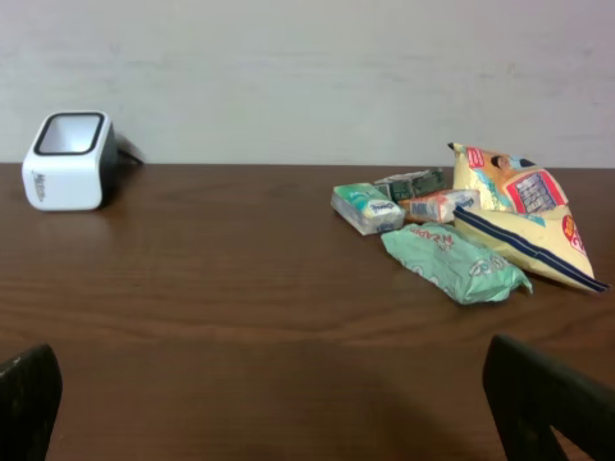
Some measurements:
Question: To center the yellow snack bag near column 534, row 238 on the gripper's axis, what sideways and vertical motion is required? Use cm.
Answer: right 22.9 cm, down 8.3 cm

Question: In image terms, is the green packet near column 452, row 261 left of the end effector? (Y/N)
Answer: N

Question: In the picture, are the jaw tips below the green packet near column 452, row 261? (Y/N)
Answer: Y

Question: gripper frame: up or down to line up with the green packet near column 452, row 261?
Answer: down

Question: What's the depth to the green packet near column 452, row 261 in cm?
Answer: 35.5 cm

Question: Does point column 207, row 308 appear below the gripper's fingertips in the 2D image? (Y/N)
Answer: N

